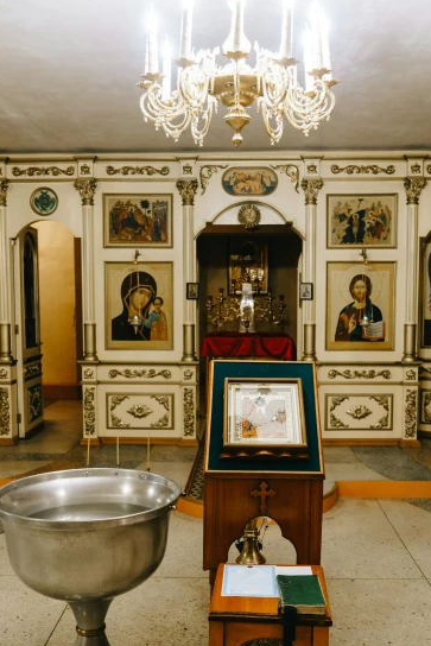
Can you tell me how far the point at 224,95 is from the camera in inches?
127

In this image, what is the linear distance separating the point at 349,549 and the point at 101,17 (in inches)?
160

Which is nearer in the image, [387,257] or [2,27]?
[2,27]

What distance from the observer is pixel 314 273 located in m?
7.80

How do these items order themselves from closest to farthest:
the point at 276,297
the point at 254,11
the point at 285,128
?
the point at 254,11 → the point at 285,128 → the point at 276,297

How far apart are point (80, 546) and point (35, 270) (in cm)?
680

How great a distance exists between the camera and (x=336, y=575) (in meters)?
4.20

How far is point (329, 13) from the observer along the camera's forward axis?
13.5 ft

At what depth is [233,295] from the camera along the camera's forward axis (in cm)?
979

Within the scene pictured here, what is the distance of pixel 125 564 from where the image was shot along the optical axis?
8.35 ft

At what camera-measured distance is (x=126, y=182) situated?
785 cm

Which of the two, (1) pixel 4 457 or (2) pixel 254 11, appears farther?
(1) pixel 4 457

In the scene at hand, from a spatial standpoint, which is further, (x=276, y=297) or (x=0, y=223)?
(x=276, y=297)

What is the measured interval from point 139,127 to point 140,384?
3047 millimetres

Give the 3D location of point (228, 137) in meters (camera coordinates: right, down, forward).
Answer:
(0.14, -2.02, 7.06)

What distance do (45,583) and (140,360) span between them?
5.46 metres

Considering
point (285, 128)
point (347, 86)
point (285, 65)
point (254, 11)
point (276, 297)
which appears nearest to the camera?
point (285, 65)

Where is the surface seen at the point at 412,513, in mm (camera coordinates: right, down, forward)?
(1730, 1673, 5439)

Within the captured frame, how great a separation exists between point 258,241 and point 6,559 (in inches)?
252

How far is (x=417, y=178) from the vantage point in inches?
300

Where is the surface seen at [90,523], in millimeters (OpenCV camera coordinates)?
(-484, 778, 2426)

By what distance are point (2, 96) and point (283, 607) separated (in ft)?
16.8

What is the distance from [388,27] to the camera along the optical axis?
4.29 m
